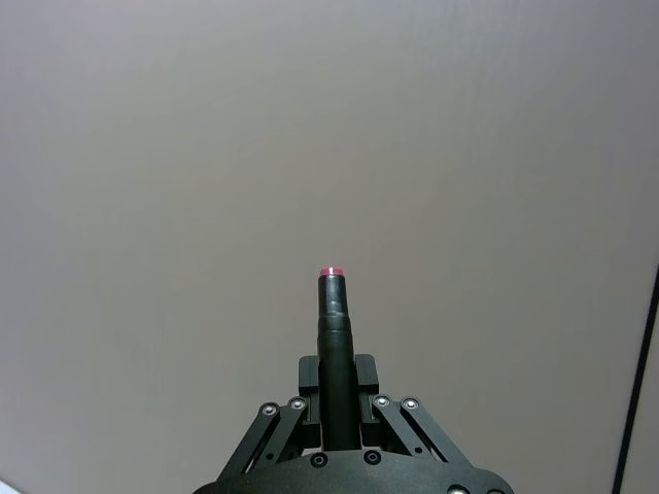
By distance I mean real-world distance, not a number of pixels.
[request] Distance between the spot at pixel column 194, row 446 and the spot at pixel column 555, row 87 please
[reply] Approximately 388 mm.
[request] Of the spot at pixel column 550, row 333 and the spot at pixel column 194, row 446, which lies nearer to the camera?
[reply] That would be the spot at pixel column 550, row 333.
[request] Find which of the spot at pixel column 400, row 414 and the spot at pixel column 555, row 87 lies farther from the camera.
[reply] My answer is the spot at pixel column 555, row 87.
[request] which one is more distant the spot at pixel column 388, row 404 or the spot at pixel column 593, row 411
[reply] Looks like the spot at pixel column 593, row 411.
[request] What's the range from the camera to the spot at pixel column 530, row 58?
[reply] The spot at pixel column 530, row 58 sits about 258 mm away.
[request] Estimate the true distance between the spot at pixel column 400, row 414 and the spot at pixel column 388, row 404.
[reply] Looks like 6 mm.
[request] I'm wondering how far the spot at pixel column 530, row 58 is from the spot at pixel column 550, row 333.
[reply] The distance is about 177 mm.
